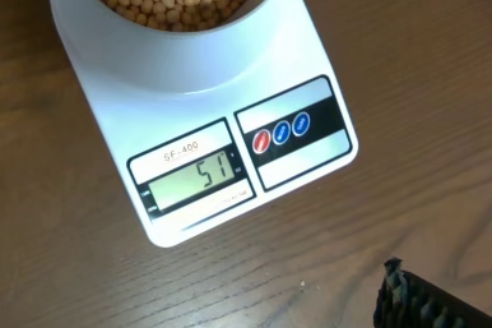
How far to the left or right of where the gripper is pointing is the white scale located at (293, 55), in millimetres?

In the left-right direction, the white scale located at (293, 55) is displaced from the claw by 69 millimetres to the right.

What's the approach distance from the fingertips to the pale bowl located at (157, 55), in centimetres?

Along the tool axis, the pale bowl located at (157, 55) sits beyond the tool tip by 14.6 centimetres.

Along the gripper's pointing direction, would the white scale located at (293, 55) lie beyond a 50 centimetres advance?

nope

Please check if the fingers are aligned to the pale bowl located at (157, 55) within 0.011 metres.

nope

